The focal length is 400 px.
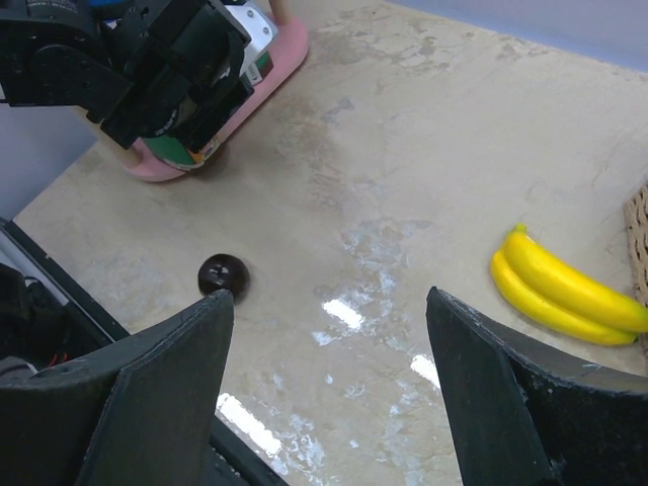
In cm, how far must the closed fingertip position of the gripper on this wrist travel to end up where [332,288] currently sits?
34.3

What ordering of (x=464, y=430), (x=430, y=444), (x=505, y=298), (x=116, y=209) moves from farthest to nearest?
1. (x=116, y=209)
2. (x=505, y=298)
3. (x=430, y=444)
4. (x=464, y=430)

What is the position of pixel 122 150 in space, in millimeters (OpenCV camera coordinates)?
(-306, -144, 575)

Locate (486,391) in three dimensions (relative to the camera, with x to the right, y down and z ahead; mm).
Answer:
(36, 33, 91)

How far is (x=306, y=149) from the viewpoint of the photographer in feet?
1.965

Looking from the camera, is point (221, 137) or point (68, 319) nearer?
point (68, 319)

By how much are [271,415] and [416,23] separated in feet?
2.161

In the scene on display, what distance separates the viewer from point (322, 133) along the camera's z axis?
23.91 inches

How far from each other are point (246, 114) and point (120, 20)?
33.8cm

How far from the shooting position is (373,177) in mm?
554

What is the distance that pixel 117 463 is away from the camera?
72 millimetres

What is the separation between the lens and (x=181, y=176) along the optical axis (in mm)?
618

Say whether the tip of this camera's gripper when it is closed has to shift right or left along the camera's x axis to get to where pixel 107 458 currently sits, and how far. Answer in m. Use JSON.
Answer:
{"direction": "left", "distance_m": 0.038}

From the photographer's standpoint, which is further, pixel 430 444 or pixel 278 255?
pixel 278 255

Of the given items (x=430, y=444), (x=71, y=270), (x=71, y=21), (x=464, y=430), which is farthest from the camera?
(x=71, y=270)

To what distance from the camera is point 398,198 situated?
53.2 cm

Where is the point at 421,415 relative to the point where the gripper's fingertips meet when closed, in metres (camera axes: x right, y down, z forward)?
(0.094, 0.155, 0.261)

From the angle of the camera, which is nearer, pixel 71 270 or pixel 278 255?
pixel 278 255

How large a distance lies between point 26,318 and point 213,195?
273mm

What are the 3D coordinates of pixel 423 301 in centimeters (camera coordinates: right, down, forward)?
(10.7, 6.1, 46.4)

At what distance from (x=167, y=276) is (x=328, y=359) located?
253mm

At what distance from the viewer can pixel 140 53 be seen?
0.278m

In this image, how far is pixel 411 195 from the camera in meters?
0.531

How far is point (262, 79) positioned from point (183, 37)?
37.1cm

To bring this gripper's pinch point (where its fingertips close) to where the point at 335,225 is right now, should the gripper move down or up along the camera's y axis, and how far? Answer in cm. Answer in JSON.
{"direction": "up", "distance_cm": 5.0}

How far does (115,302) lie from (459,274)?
0.452 meters

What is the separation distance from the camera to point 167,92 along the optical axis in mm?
307
